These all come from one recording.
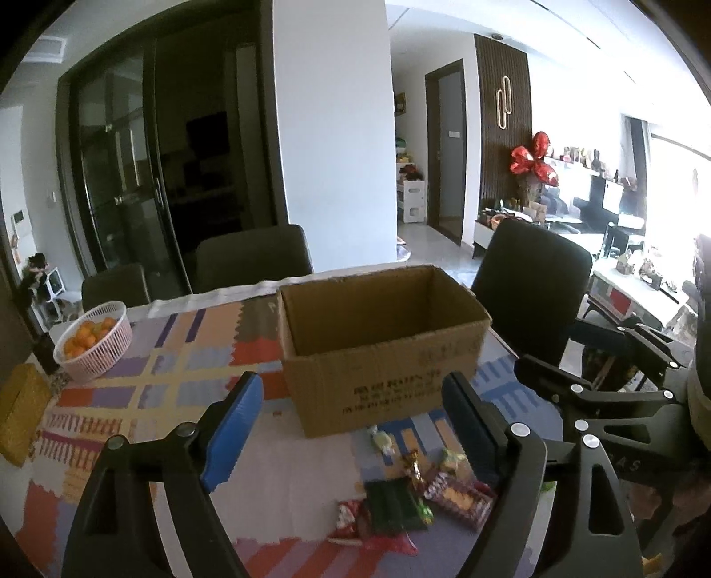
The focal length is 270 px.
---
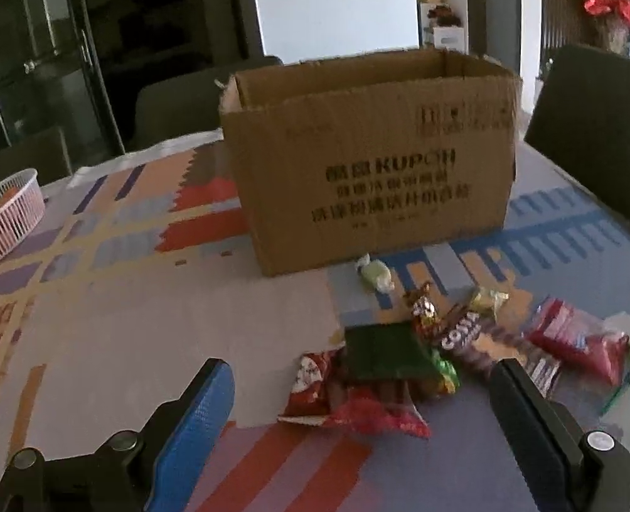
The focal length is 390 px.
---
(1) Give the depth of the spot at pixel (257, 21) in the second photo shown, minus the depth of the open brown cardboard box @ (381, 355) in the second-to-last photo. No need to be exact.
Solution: 963 mm.
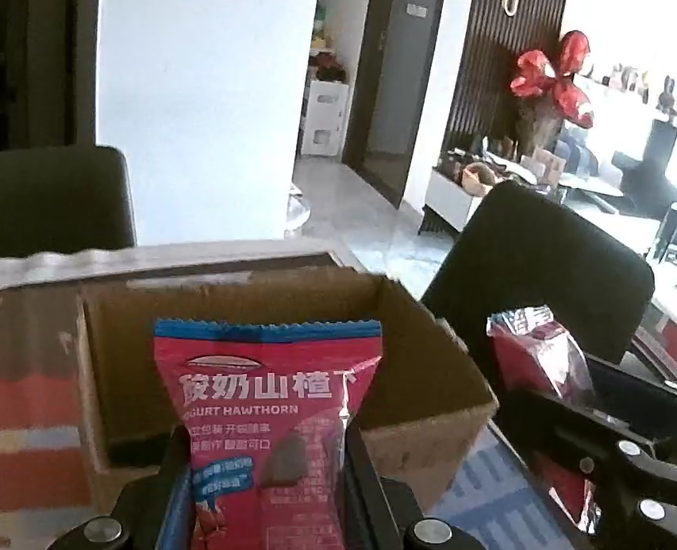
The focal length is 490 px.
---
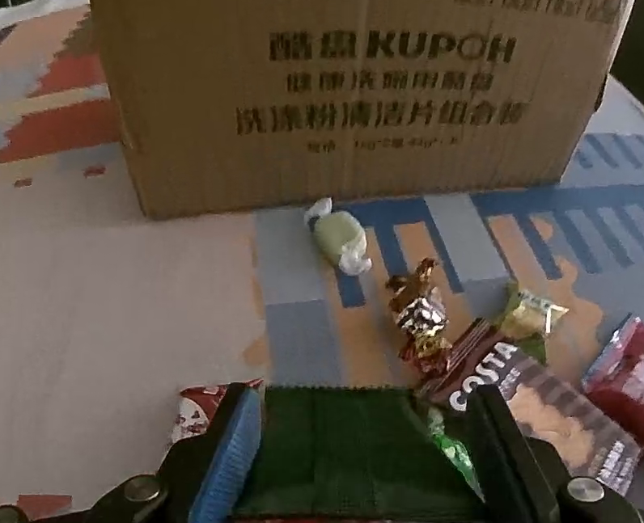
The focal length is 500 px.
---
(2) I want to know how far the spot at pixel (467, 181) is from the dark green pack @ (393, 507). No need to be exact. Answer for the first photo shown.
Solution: 2839 mm.
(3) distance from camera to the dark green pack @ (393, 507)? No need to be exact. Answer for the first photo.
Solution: 217 mm.
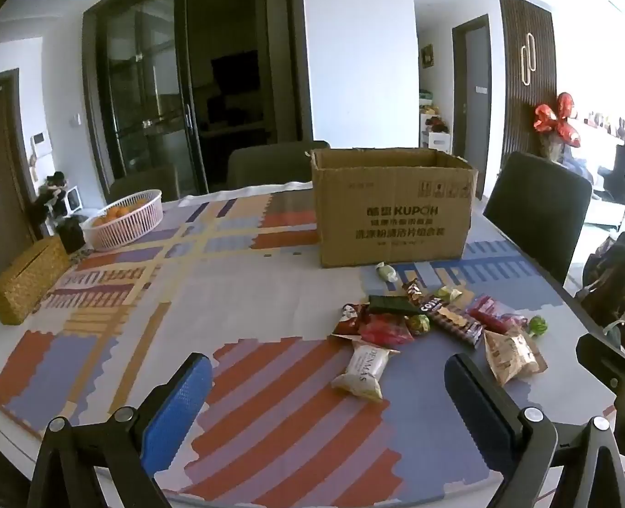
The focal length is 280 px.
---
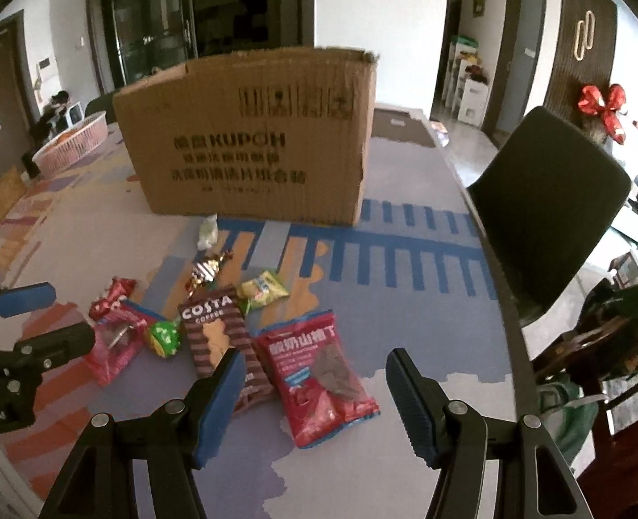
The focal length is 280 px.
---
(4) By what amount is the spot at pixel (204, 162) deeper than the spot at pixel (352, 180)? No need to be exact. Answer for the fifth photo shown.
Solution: 1377 mm.
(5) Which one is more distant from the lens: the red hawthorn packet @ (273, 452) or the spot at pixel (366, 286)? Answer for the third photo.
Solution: The spot at pixel (366, 286).
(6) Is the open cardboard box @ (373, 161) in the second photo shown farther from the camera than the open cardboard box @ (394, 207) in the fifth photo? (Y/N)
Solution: N.
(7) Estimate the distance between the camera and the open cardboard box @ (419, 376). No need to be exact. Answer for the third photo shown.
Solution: 352 mm.
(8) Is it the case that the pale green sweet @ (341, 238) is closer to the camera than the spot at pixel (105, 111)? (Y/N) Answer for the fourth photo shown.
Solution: Y.
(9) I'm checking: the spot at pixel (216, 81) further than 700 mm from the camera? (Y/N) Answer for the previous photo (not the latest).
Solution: Y.
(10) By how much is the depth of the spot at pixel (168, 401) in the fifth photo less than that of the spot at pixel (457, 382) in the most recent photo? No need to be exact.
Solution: 88 mm.
